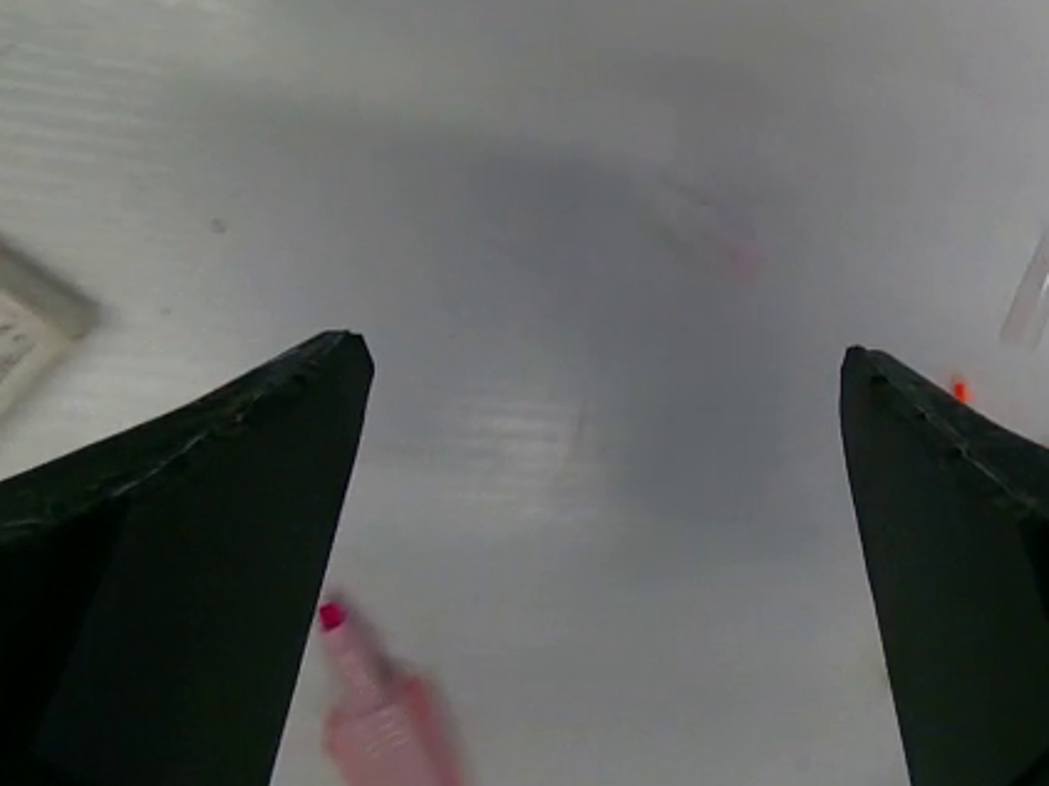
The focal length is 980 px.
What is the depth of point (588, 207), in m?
0.236
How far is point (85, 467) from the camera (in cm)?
9.1
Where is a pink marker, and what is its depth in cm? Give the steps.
Pixel: (385, 740)
Opposite edges: (325, 748), (440, 708)
Apparent size = √((440 − 325)² + (748 − 708)²) = 122 px
Actual size ≈ 3.1 cm
Distance = focal length × actual size ÷ apparent size = 980 × 3.1 ÷ 122 = 24.9 cm
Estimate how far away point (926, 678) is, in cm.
10.4
